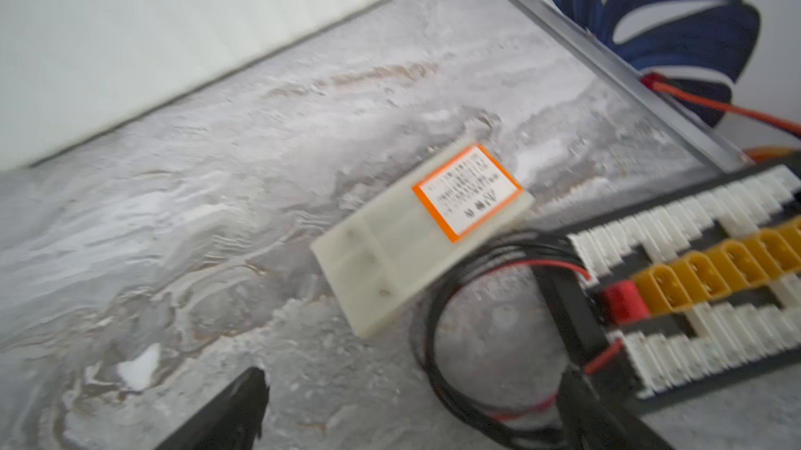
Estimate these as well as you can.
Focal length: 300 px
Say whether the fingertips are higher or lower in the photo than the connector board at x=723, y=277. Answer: In the photo, the fingertips appear lower than the connector board at x=723, y=277.
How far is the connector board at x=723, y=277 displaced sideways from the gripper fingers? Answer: Close to 12.0 cm to the right.
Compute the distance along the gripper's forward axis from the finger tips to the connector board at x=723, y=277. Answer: 3.3 cm from the fingertips.
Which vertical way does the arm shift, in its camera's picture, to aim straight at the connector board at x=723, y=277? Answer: The answer is up.
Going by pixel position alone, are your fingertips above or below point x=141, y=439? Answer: In the picture, the fingertips are above point x=141, y=439.
